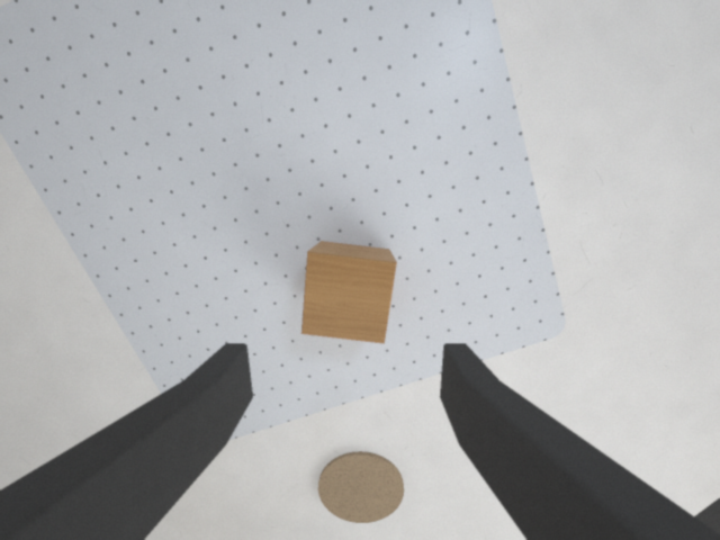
From where the picture was taken, the coaster at pixel (361, 487) is about 27.5 cm away.
From where the picture was taken, the cube at pixel (348, 291) is about 17.4 cm away.
Between the cube at pixel (348, 291) and the spot at (675, 5), the distance is 29.0 cm.
The spot at (35, 158) appears at a camera distance of 21.3 cm.
Seen from the camera, the spot at (675, 5) lies at a depth of 18.3 cm.
Between the spot at (507, 158) and the spot at (210, 338), the one that lies farther from the camera is the spot at (210, 338).
The straight-line distance between the spot at (614, 254) and the coaster at pixel (361, 487) is 31.3 cm.
Comparing the spot at (614, 254) with the spot at (375, 329), the object at greater depth is the spot at (614, 254).
